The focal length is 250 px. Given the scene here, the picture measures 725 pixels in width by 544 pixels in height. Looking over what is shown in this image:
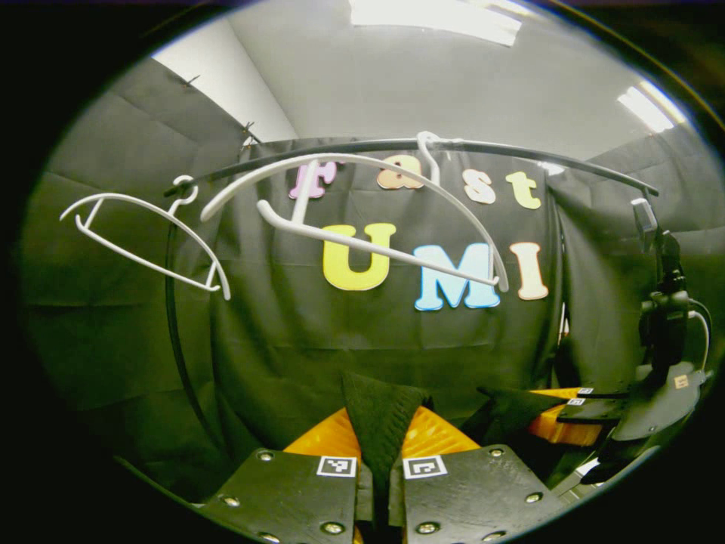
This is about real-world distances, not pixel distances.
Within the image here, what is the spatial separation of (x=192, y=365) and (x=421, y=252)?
1096mm

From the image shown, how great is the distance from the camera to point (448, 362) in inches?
34.93

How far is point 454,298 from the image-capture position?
910 millimetres

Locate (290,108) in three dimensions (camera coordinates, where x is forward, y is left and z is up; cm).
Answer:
(208.0, 86.8, 212.2)

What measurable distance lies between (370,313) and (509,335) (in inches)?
24.11

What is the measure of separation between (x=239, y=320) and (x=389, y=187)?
2.881 ft

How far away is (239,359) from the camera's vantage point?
2.944 feet

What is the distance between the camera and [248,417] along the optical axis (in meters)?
0.880

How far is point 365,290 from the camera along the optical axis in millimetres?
924

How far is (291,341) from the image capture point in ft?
3.018

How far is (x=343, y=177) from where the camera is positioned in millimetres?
950

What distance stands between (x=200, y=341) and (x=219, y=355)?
113 millimetres

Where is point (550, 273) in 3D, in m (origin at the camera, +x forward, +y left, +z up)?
(0.865, -0.855, -0.007)

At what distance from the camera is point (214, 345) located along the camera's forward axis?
0.895 meters

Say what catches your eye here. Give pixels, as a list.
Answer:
- rail [560,162]
- dark knit garment [379,424]
